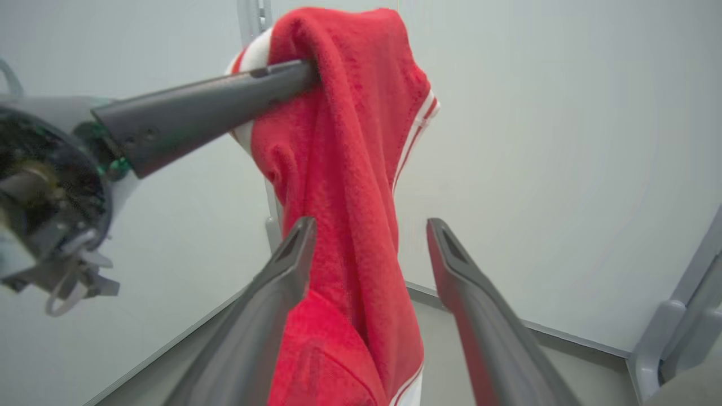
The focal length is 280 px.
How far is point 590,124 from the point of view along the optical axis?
0.475 meters

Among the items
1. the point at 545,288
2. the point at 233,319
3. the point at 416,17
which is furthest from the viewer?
the point at 545,288

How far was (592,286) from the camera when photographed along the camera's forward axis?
558mm

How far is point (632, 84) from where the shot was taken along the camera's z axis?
0.430 metres

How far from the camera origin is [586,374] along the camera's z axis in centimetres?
60.1

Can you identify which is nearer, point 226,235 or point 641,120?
point 641,120

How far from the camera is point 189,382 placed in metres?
0.053

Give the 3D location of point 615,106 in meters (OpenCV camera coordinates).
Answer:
(0.430, -0.161, 0.450)

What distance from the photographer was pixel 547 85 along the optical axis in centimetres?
48.3

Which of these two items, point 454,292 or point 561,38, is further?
point 561,38

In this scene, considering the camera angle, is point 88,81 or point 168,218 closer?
point 88,81

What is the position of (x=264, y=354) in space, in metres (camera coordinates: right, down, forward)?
(-0.022, 0.036, 0.064)

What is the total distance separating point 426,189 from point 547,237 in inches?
10.65

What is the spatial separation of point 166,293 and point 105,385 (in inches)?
7.59

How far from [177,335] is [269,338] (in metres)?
0.740

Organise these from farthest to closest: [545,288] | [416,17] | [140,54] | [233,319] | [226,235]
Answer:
1. [226,235]
2. [545,288]
3. [416,17]
4. [140,54]
5. [233,319]

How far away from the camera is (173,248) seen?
581 mm

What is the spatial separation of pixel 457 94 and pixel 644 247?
17.79 inches

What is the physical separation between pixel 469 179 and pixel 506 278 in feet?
0.826

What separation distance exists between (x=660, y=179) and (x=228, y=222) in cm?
88.0

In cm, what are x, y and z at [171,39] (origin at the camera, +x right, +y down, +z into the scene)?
(-34.9, -30.2, 49.8)

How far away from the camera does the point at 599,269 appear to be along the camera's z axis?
0.542 m

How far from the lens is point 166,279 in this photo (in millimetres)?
582
